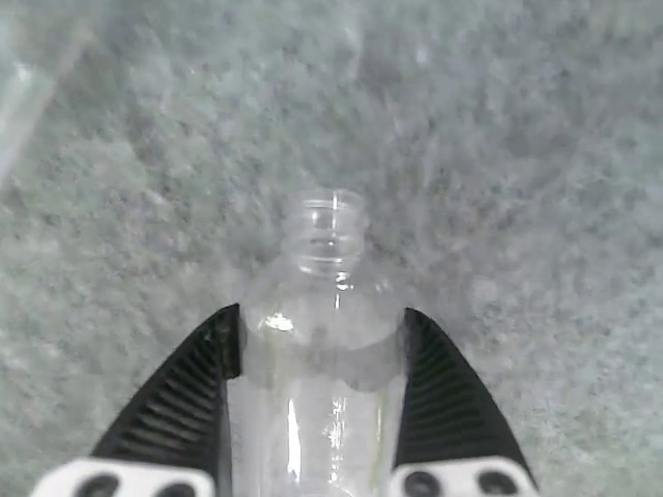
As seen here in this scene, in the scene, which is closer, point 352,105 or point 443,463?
point 443,463

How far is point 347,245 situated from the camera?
12.4cm

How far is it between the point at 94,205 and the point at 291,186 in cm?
5.3

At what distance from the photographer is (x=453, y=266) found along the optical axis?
0.134 meters

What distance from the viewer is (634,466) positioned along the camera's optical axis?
0.165 meters

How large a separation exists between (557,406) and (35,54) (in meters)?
0.179

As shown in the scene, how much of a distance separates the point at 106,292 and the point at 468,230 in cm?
10.5

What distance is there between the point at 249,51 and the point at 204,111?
0.018 metres

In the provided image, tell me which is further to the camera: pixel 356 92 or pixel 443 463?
pixel 356 92

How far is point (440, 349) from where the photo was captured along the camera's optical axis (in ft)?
0.373

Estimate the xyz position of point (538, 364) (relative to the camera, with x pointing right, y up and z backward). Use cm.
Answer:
(6.2, -3.6, -14.7)

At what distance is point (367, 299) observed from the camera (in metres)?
0.131

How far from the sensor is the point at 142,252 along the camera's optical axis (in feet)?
0.432

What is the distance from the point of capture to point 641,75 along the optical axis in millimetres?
114

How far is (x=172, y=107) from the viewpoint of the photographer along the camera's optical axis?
117 mm

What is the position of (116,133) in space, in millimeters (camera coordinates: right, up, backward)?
(-57, 30, -119)
